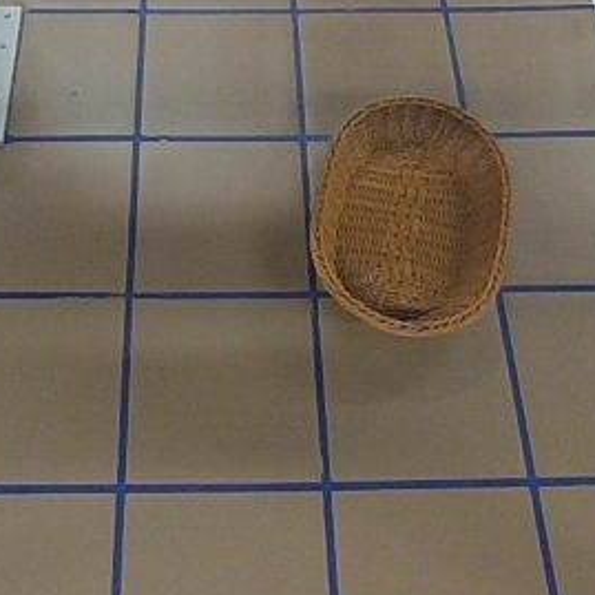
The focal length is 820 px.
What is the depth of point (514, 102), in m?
1.210
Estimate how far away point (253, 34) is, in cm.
127.1
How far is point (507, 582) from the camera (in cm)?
89.3
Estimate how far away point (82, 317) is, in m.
1.051
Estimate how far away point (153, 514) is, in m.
0.934
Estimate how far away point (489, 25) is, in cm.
128.0
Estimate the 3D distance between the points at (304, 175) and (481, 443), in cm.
41.1
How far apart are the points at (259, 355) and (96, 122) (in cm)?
41.6
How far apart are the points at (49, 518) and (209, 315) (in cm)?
30.3
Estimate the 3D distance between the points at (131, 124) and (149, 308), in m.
0.284
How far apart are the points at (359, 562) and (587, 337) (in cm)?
40.2
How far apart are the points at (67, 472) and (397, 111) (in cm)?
63.4
